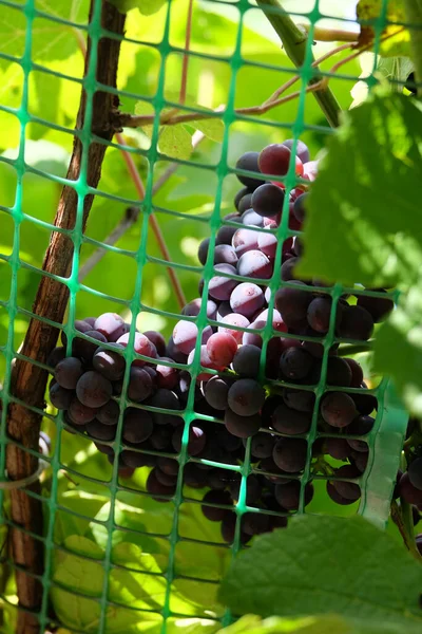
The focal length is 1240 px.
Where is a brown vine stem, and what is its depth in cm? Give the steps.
Pixel: (249, 110)
Opposite edges: (116, 125), (359, 53)
Span in the image = sqrt((359 - 116)^2 + (125 - 53)^2) = 253 px
True span ≈ 12.1 cm
Depth = focal length * true span / span in the image = 1240 * 12.1 / 253 = 59.3 cm
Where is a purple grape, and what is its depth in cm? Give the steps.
Pixel: (246, 397)
Opposite edges: (237, 413), (254, 380)
Span in the image = sqrt((254 - 237)^2 + (413 - 380)^2) = 37 px
True span ≈ 1.7 cm
Depth = focal length * true span / span in the image = 1240 * 1.7 / 37 = 57.0 cm
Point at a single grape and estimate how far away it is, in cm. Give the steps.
Pixel: (293, 304)
Opposite edges: (293, 327), (295, 280)
Span in the image = sqrt((295 - 293)^2 + (327 - 280)^2) = 47 px
True span ≈ 2.2 cm
Depth = focal length * true span / span in the image = 1240 * 2.2 / 47 = 58.0 cm
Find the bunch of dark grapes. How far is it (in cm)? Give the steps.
Pixel: (236, 369)
Opposite edges: (167, 499), (315, 163)
Span in the image = sqrt((315 - 167)^2 + (499 - 163)^2) = 367 px
True span ≈ 17.9 cm
Depth = focal length * true span / span in the image = 1240 * 17.9 / 367 = 60.5 cm
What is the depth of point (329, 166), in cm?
47.0
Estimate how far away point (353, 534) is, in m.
0.53
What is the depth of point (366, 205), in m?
0.48
